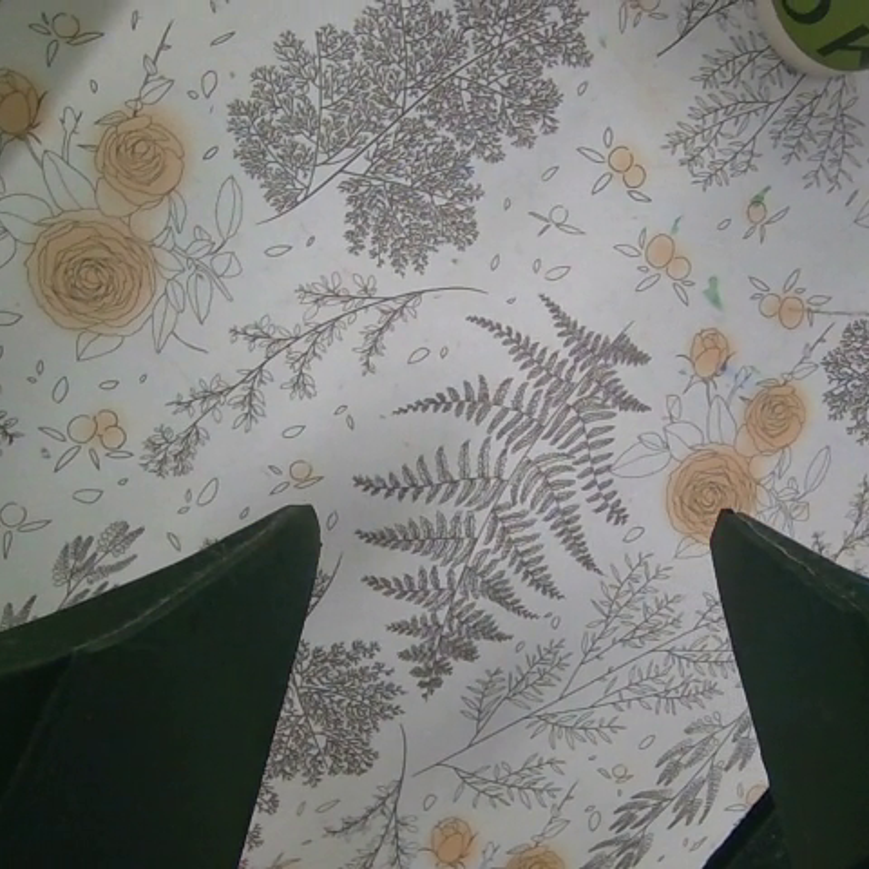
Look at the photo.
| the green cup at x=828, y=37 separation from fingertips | 212 mm |
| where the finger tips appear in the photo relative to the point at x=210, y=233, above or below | below |
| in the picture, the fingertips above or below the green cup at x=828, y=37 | below |
